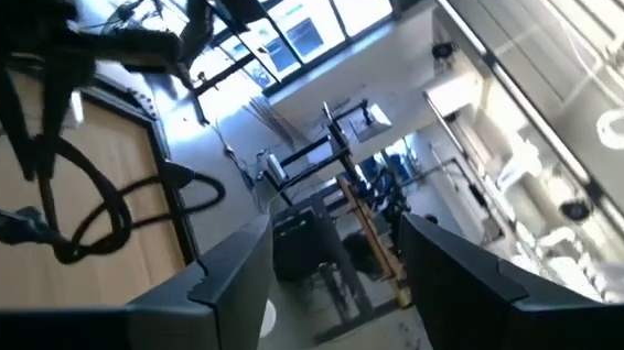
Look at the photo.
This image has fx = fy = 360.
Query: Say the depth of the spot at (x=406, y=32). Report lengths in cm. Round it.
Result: 521
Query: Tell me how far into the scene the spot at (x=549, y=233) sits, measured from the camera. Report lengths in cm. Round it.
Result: 413
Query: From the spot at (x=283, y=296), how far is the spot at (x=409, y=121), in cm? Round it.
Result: 358
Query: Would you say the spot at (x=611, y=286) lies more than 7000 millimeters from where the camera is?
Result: No.
